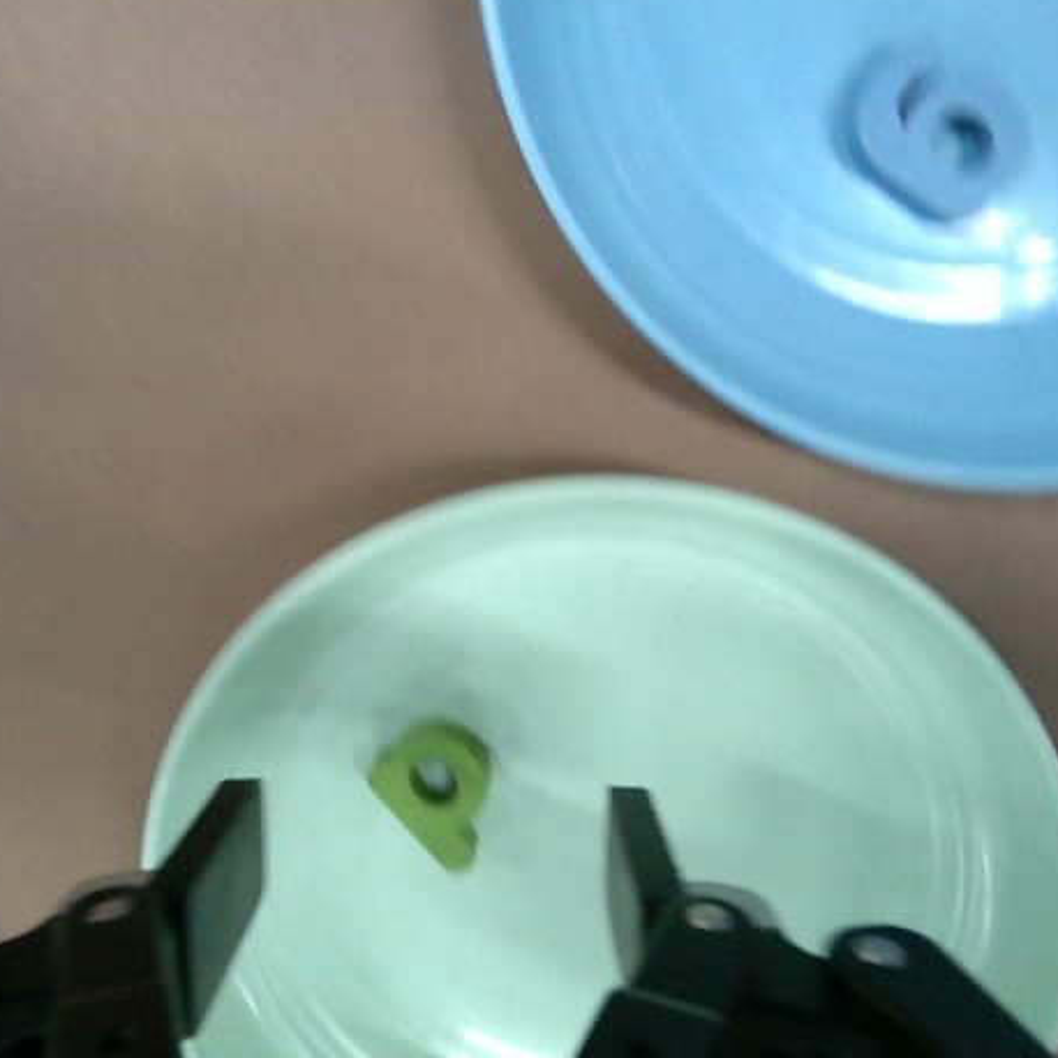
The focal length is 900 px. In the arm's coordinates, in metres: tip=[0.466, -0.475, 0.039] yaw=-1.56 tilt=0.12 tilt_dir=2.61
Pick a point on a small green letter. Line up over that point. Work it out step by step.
Small green letter: pixel (437, 791)
Spot straight below the gripper: (451, 769)
Offset right in the picture ~ -0.003 m
Offset up in the picture ~ -0.007 m
Picture right, in the arm's axes = (cos(yaw), sin(yaw)) = (cos(-1.56), sin(-1.56)) = (0.011, -1.000)
Picture up, in the arm's axes = (-sin(yaw), cos(yaw)) = (1.000, 0.011)
Move = offset right * picture right + offset up * picture up = -0.003 * (0.011, -1.000) + (-0.007) * (1.000, 0.011) = (-0.007, 0.003) m
New position = tip + move = (0.466, -0.475) + (-0.007, 0.003) = (0.459, -0.472) m
Length of the move = sqrt((-0.007)**2 + 0.003**2) = 0.008 m
Lined up already (within 0.02 m)? 0.008 < 0.02, so yes
